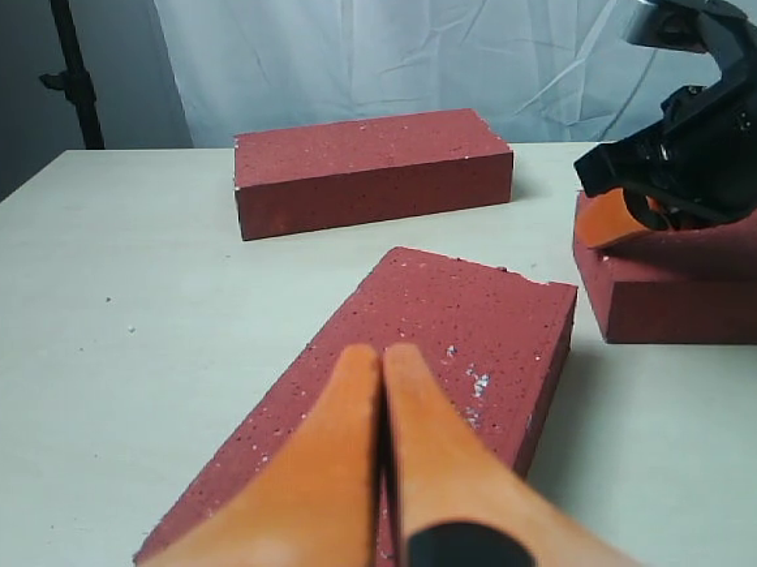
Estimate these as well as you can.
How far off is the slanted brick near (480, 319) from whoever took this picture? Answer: Depth: 35.5 cm.
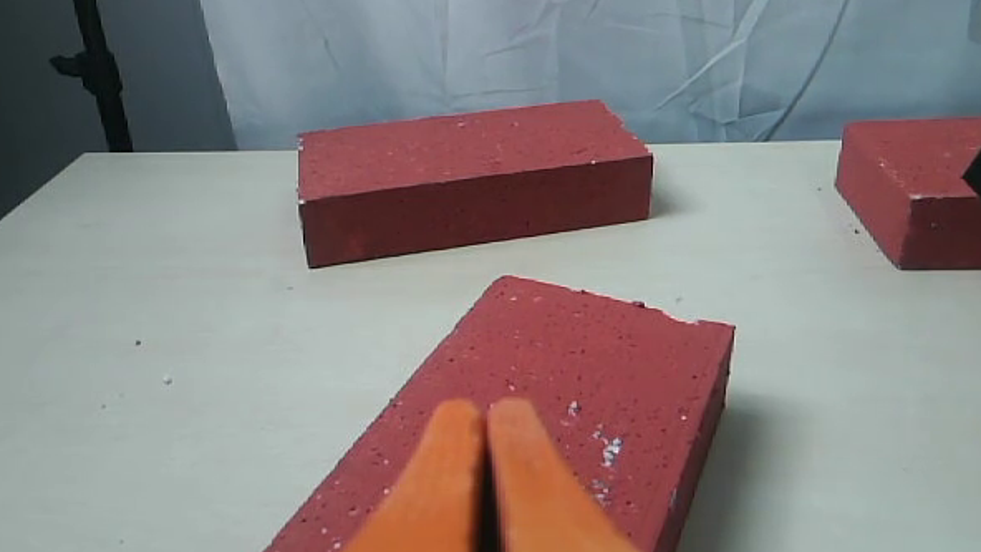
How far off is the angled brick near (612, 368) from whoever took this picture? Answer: Depth: 35.7 cm.
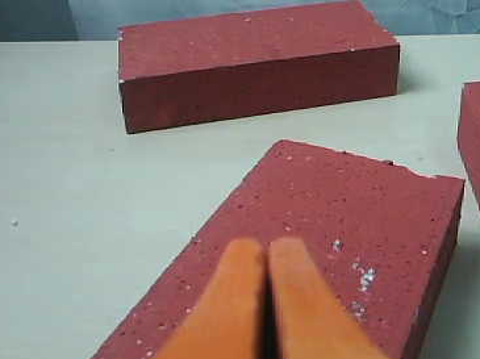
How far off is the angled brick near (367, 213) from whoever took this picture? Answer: Depth: 35.5 cm.
